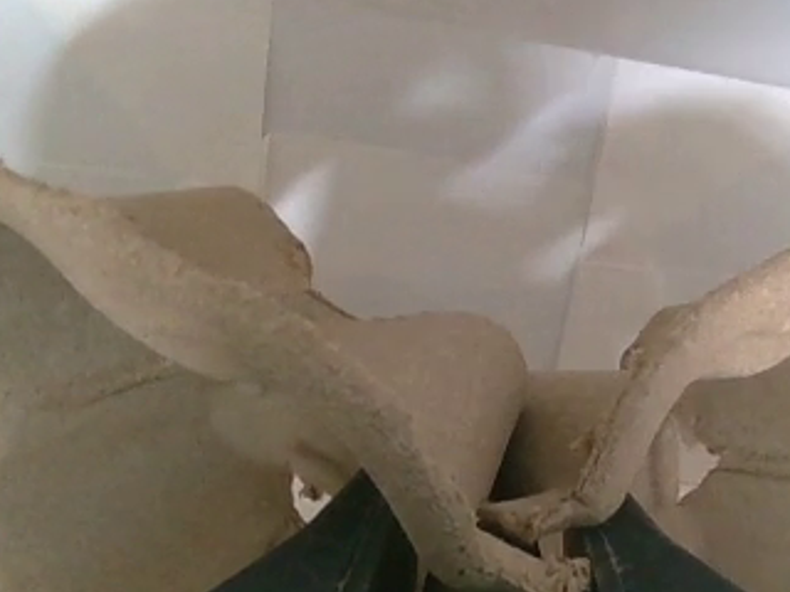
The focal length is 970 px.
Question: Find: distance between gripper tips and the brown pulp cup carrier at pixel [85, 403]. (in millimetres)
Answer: 61 millimetres

